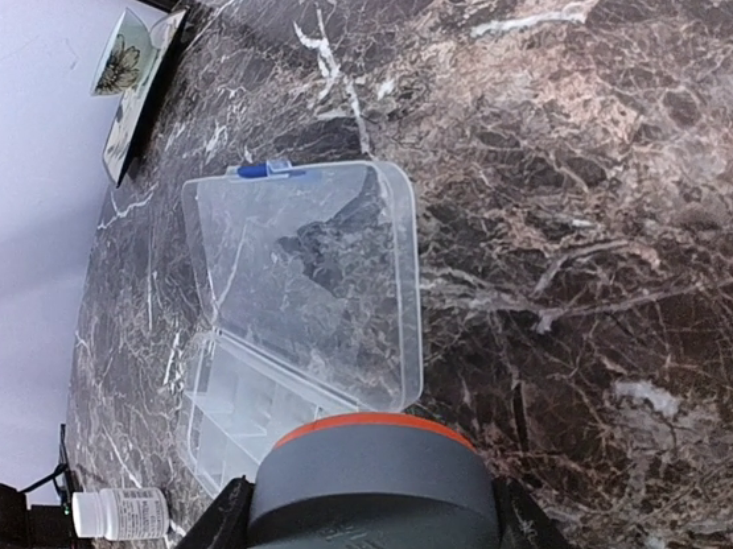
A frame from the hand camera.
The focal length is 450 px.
i need the depth for pixel [633, 536]
In cm, please. Leave out the unit.
=> 7.6
How far back from the lens is pixel [493, 67] in cm? Leave out the unit.
=> 12.7
Check: pixel [122, 148] nearer than 20 cm to camera? Write 1 for yes and 0 for no.
=> 0
what is distance of pixel [45, 419] to the camera
In cm, please. Leave out the unit.
=> 60.2
Based on this photo, what's the distance between pixel [122, 148] and pixel [633, 536] in cm? Leave out the unit.
=> 59.5
